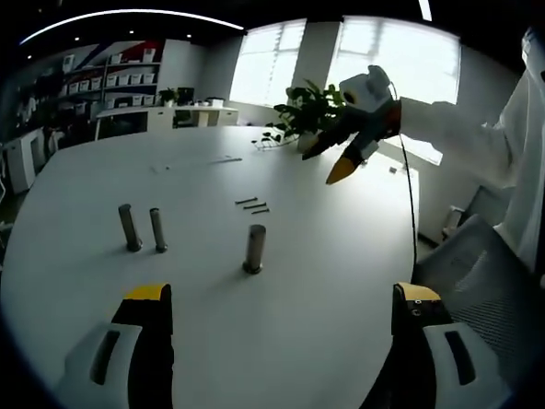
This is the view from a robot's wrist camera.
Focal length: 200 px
> which one closer to camera, the spot at pixel column 269, row 111 or the spot at pixel column 312, row 367?
spot at pixel column 312, row 367
> Tell me the distance from the viewpoint to the spot at pixel column 388, row 64. Give it in m. Leave out the unit.
1.656
> Please estimate how far the spot at pixel column 353, row 308 lies from the spot at pixel column 312, row 367. Give it in m. Leave out the unit.
0.099
> Which object, the spot at pixel column 214, row 90 or the spot at pixel column 381, row 215, has more distance to the camera?
spot at pixel column 214, row 90
> What's the camera's distance to the spot at pixel column 369, row 231? Give it in m. Leave out the unit.
0.378
